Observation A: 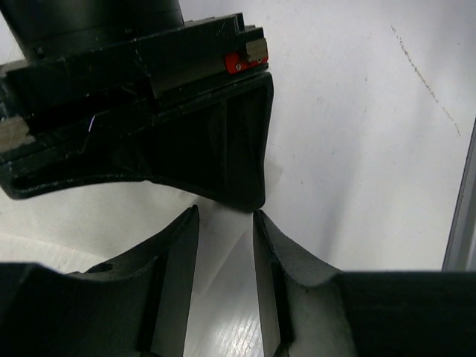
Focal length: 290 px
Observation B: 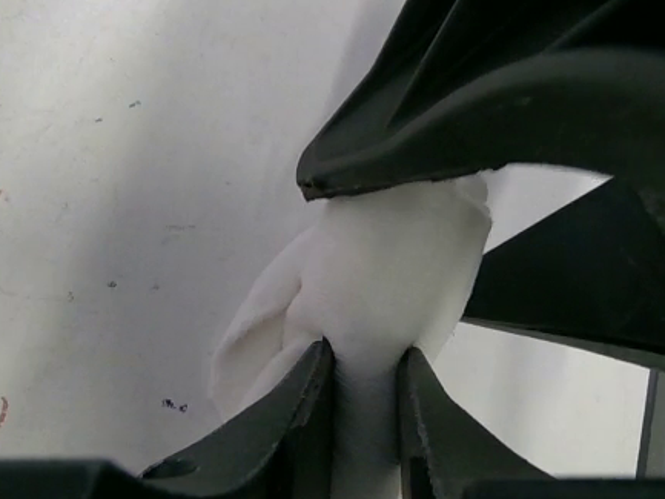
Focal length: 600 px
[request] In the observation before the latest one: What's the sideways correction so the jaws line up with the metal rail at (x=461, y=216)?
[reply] 17 cm to the right
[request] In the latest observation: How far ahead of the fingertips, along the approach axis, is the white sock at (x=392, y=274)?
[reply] 1 cm
